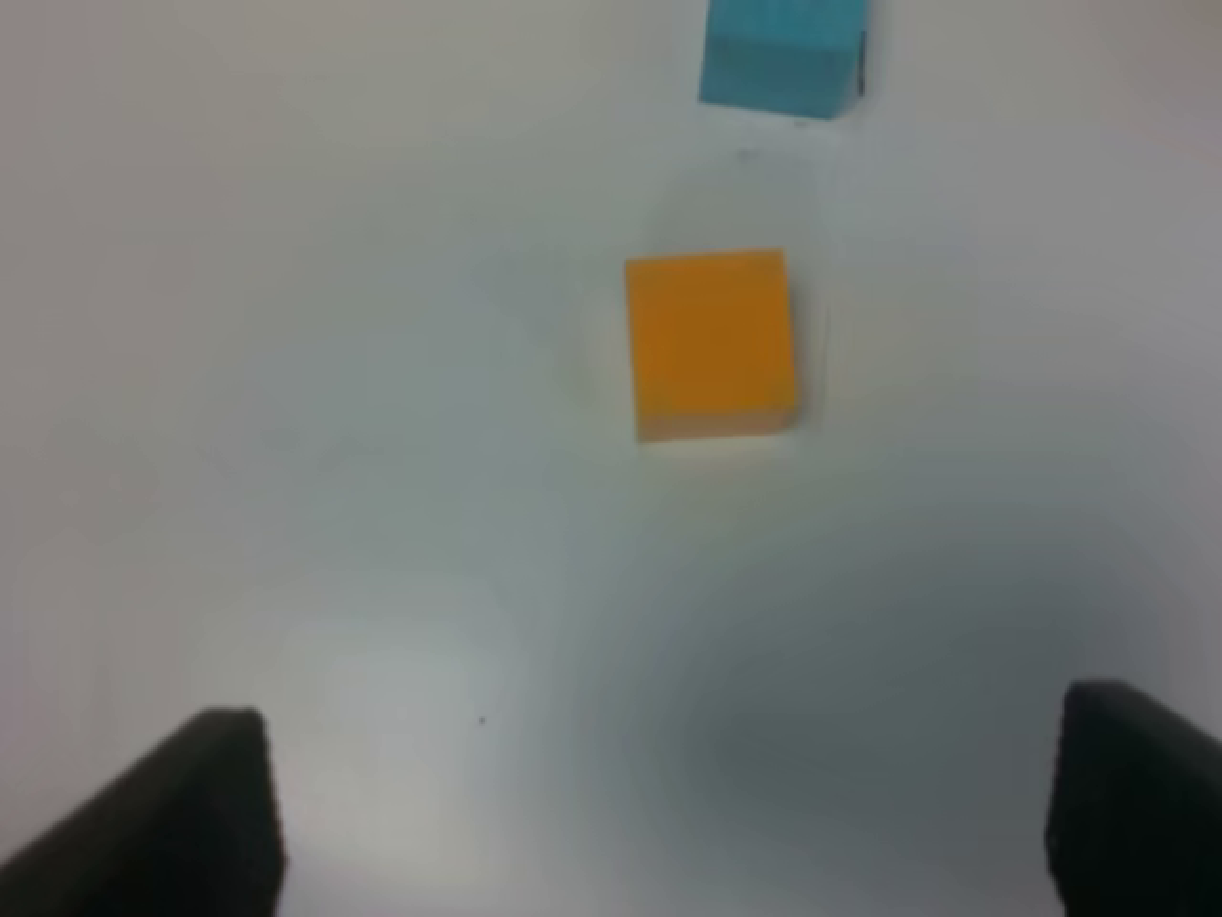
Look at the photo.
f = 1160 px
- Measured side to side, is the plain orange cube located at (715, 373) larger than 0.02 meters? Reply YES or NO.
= YES.
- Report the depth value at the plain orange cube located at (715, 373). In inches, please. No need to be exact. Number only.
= 11
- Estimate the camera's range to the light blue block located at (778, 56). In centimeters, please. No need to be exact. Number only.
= 31
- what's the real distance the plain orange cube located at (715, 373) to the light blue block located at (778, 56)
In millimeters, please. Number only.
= 89
